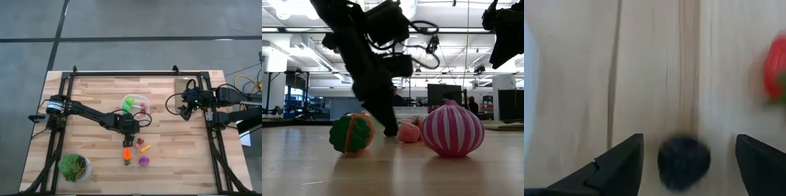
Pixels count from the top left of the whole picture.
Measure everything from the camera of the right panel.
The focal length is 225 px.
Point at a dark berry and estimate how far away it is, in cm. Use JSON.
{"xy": [683, 162], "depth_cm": 9.1}
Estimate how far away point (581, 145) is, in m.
0.11
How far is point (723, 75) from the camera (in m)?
0.11
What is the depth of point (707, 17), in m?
0.12
